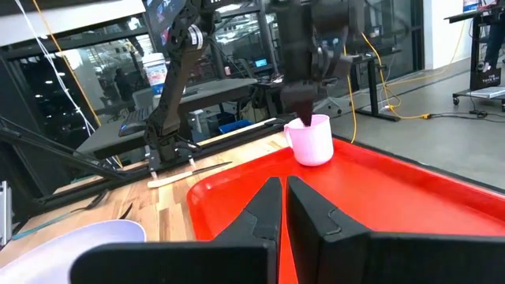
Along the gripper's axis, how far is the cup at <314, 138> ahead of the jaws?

approximately 38.6 centimeters

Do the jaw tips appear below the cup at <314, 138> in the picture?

yes

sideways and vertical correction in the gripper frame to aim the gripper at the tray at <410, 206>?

right: 20.5 centimeters and down: 15.4 centimeters

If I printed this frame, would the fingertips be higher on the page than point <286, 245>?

yes

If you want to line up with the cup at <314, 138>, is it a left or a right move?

right

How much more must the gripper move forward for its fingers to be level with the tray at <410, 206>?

approximately 20.9 centimeters

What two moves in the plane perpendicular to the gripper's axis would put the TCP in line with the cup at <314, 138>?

right: 10.2 centimeters and down: 11.5 centimeters

